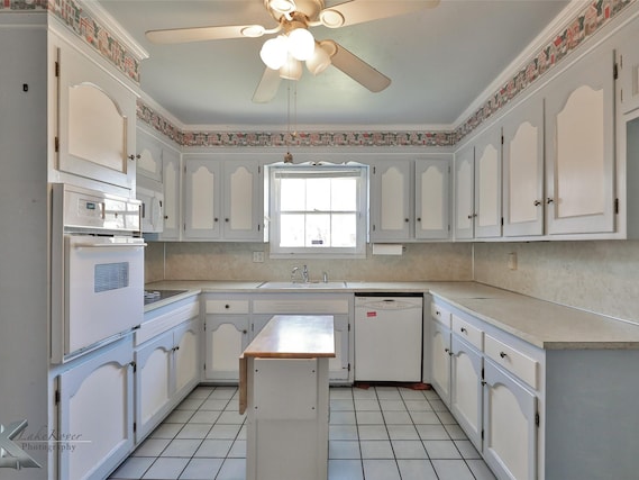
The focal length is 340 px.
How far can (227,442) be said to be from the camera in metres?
2.23

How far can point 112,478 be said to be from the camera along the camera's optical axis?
193 cm

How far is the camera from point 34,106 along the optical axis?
1.44 m

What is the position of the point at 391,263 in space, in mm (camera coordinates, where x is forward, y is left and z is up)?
(3511, -762, -248)

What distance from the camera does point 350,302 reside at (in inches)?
118

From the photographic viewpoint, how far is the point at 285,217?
12.0 feet

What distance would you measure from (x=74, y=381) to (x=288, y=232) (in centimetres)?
235

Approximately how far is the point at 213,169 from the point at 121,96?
57.6 inches

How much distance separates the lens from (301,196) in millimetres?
3658

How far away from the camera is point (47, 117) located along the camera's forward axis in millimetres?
1439

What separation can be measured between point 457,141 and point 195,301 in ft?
9.27

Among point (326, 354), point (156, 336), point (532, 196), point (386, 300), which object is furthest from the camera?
point (386, 300)

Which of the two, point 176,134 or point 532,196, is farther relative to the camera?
point 176,134

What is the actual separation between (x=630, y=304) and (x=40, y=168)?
2.74m

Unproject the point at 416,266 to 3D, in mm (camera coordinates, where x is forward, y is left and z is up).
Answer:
(3506, -1024, -284)

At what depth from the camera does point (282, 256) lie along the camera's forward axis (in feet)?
11.8

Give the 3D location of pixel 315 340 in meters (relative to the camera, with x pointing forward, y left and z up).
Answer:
(1.73, 0.02, -0.51)

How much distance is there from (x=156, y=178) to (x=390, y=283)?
2323mm

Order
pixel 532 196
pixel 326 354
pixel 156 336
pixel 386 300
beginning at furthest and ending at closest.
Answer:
pixel 386 300
pixel 156 336
pixel 532 196
pixel 326 354

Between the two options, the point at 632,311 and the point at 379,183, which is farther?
the point at 379,183

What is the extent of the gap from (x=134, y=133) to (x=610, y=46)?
94.7 inches

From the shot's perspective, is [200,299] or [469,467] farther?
[200,299]

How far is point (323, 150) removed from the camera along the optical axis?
3343mm
